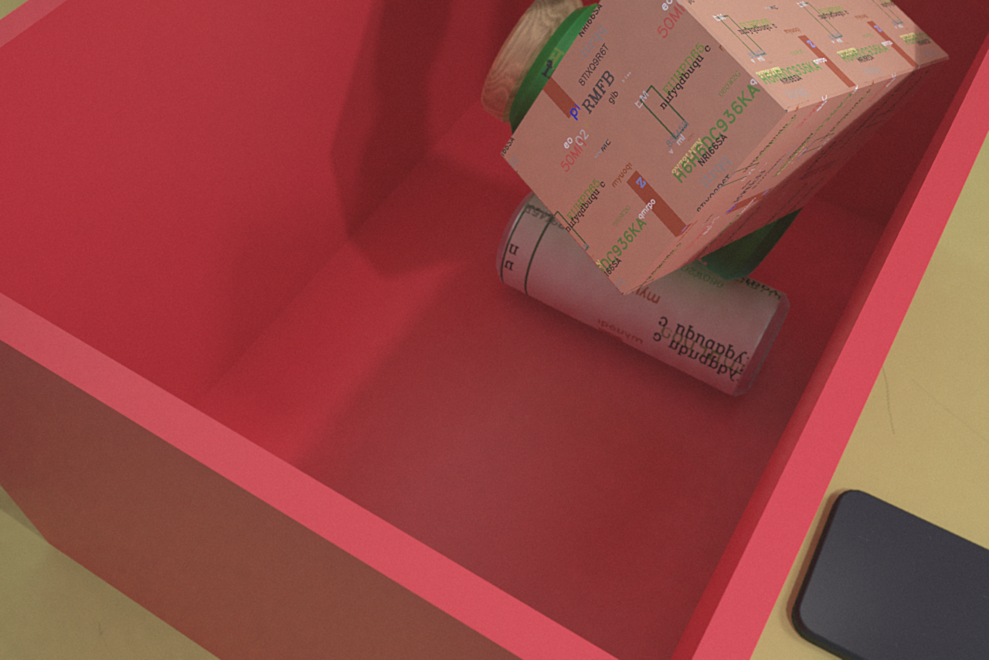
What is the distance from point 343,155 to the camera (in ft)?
1.590

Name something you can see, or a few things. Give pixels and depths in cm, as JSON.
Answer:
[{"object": "can", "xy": [654, 315], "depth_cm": 45.5}]

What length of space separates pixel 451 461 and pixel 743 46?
0.248m

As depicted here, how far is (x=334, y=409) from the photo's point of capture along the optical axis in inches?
18.47

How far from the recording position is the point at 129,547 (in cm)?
33.1

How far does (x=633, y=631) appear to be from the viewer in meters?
0.412

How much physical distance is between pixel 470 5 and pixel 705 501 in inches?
11.21

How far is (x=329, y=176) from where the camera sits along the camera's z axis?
48.2 cm

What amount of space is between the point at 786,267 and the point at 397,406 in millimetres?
219

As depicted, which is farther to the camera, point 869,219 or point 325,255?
point 869,219

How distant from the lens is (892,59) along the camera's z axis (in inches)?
12.44

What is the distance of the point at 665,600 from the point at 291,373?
0.202 meters

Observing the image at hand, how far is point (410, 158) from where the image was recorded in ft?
1.809

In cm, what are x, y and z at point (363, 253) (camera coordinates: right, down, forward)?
(-6.9, -4.0, 52.4)

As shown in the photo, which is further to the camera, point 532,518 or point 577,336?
point 577,336

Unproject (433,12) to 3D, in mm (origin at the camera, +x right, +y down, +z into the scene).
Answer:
(-30, -159, 500)

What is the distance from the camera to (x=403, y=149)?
539mm
